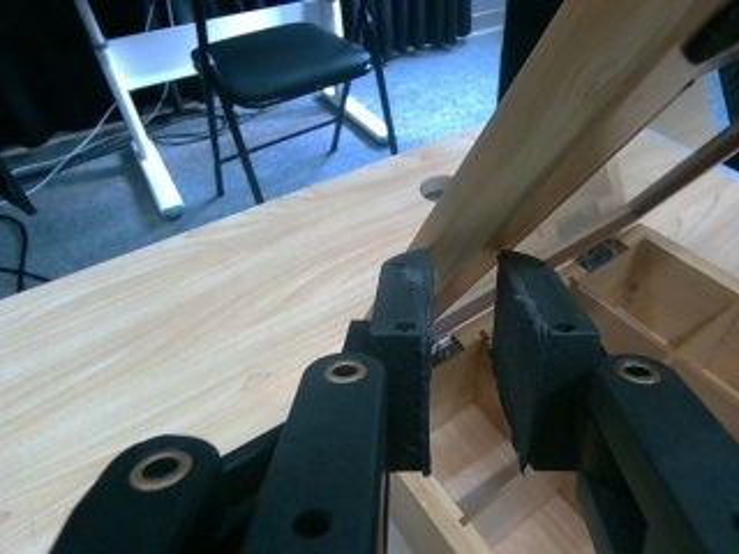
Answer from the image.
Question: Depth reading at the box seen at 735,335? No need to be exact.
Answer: Approximately 11in

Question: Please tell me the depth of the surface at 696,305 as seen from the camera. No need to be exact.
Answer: Approximately 12in

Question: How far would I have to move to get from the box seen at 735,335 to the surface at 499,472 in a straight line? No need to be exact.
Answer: Approximately 6in

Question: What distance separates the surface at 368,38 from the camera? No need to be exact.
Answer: Approximately 59in

